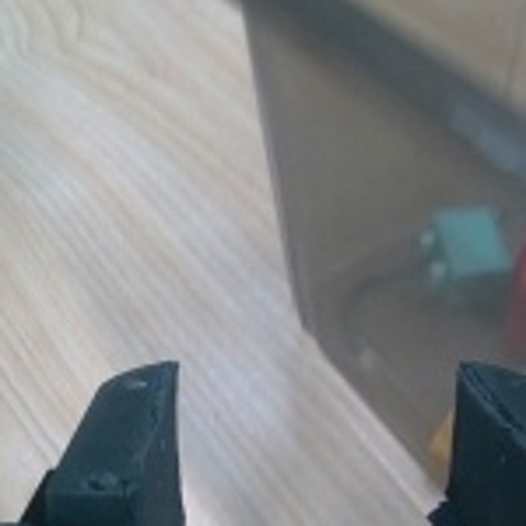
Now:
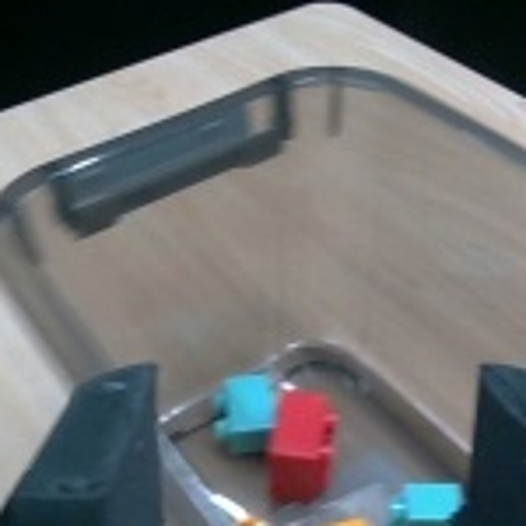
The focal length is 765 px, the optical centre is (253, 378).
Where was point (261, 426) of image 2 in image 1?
[491, 267]
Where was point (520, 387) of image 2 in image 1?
on the gripper
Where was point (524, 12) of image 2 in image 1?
out of view
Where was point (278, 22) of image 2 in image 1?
out of view
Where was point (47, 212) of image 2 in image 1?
out of view
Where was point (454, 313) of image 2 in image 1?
out of view
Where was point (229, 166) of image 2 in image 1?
out of view
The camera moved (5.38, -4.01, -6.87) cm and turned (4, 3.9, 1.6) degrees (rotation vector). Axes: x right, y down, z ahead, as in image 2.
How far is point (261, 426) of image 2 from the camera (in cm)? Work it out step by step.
In image 1: (491, 267)
Lens distortion: small
Without the rotation = (491, 267) rotated by (-4, -3.9, -1.6) degrees = (431, 317)
Parallax in x = 431 - 261 = 170 px
Pixels from centre = 431 - 253 = 178 px
Depth = (focal length * move right - pixels from centre * move ahead) / parallax = (765 * 5.38 - 178 * (-6.87)) / 170 = (4115.7 - (-1222.86)) / 170 = 5338.56 / 170 = 31.4 cm
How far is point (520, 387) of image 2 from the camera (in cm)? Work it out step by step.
In image 1: it moves with the camera, so can't triangulate
Depth ≈ 9.1 cm
